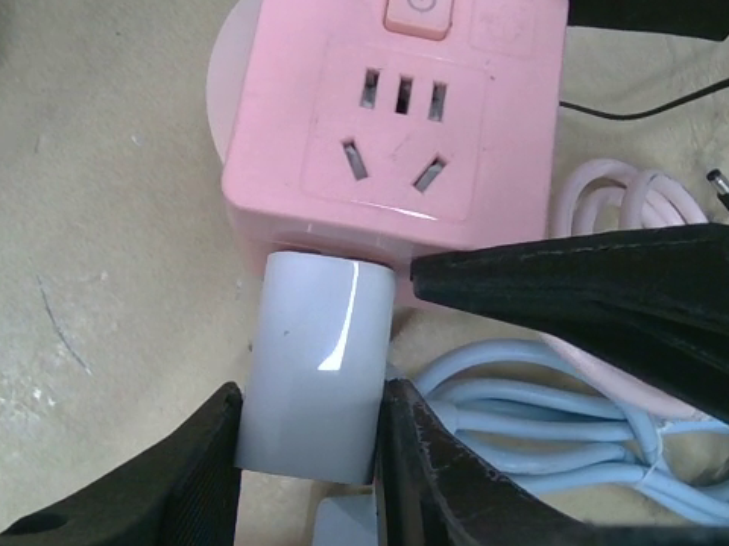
Regarding the picture, is the pink cube-shaped socket down or up from the white cylindrical plug?
Answer:
Up
Is the width of the white cylindrical plug greater than 4.1 centimetres? Reply YES or NO.
Answer:
NO
